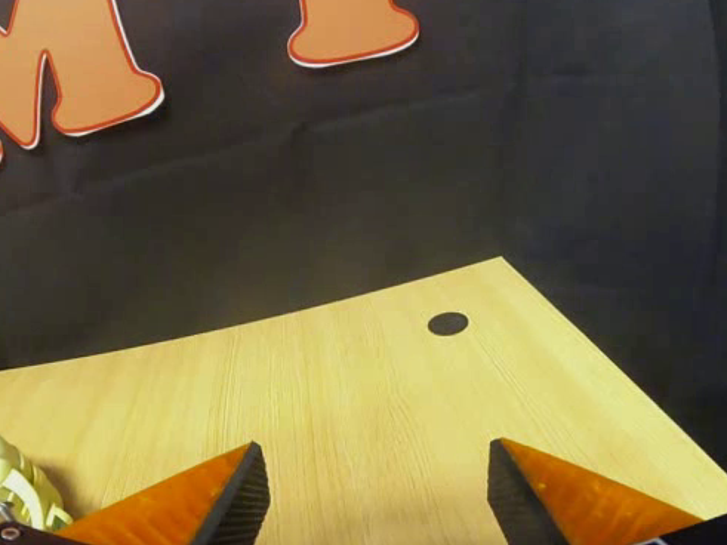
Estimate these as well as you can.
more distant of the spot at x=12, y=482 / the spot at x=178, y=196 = the spot at x=178, y=196
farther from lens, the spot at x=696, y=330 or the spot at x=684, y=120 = the spot at x=696, y=330
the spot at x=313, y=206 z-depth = 24.6 inches
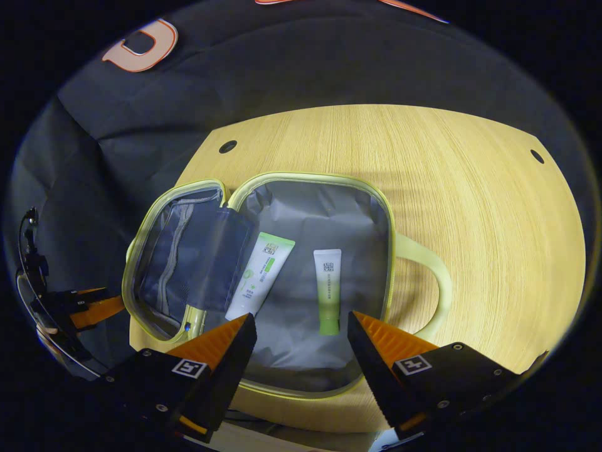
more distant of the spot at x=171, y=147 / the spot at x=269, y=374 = the spot at x=171, y=147
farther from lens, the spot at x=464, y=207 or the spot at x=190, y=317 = the spot at x=464, y=207
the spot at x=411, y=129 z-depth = 13.6 inches
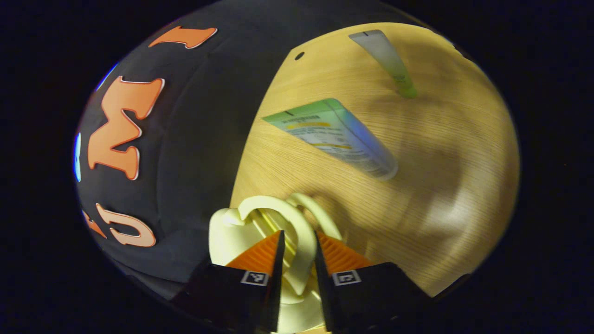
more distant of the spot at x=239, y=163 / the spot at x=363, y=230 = the spot at x=239, y=163
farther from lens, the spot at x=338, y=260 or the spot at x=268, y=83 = the spot at x=268, y=83
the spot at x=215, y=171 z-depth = 21.1 inches
